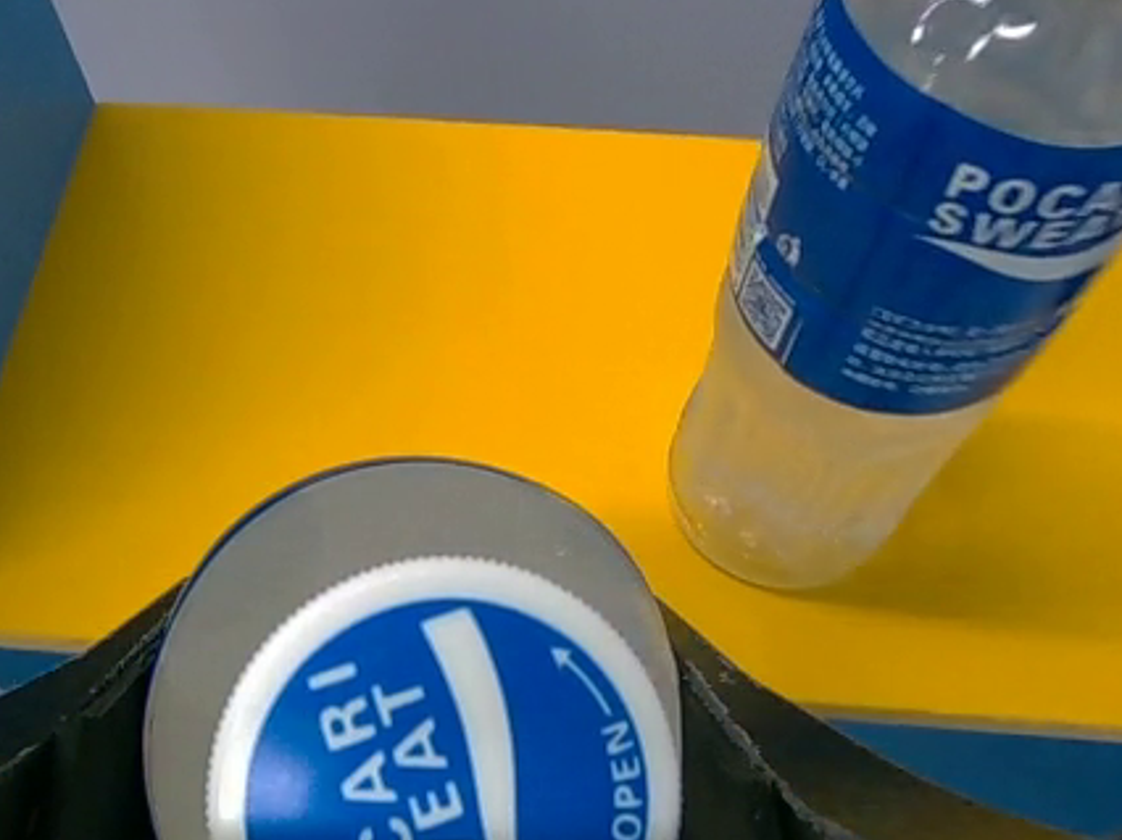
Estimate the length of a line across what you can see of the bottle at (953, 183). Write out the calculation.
Physical span ≈ 5.9 cm
Edge pixels: (793, 69), (1089, 280)
Apparent span = √((1089 − 793)² + (280 − 69)²) = 364 px
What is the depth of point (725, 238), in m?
0.33
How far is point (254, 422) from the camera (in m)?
0.31
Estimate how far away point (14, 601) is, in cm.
28.4
